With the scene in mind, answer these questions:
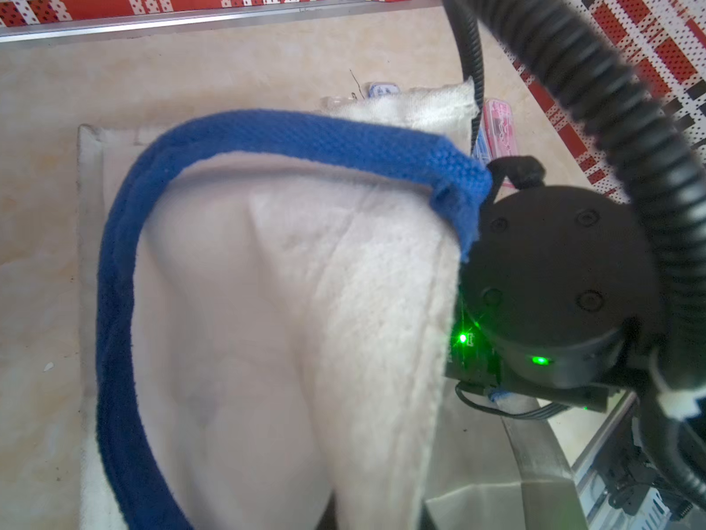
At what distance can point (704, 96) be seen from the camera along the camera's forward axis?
1.409ft

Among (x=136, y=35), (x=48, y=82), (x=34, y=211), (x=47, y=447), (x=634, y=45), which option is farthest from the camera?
(x=634, y=45)

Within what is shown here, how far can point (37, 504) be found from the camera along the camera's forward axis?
248 millimetres

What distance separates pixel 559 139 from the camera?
56.0 centimetres

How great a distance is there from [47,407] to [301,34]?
20.44 inches

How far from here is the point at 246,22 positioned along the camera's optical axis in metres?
0.456

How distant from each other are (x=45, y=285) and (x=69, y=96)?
0.665 ft

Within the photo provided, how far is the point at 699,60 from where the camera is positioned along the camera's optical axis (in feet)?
1.379

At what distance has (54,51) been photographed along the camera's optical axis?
35.8cm

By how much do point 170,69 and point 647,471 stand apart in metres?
0.802

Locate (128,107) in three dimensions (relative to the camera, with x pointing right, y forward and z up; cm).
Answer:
(-26.0, 36.0, 17.2)

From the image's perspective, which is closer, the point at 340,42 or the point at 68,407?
the point at 68,407

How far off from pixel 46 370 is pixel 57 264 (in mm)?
90

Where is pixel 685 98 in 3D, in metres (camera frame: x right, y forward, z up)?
(0.547, 0.447, 0.256)

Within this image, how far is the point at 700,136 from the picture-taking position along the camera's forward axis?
449mm

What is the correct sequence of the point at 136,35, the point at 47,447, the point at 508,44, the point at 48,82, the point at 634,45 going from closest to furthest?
the point at 508,44, the point at 47,447, the point at 48,82, the point at 136,35, the point at 634,45

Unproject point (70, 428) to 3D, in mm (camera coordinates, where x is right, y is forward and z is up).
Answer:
(-235, 265, -128)

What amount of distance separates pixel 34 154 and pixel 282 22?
1.188 ft

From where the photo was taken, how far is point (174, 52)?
397 mm

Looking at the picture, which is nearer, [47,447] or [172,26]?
[47,447]

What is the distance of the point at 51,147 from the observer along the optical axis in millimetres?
326

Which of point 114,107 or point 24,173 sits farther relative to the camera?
point 114,107

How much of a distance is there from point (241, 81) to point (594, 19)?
62.4 centimetres
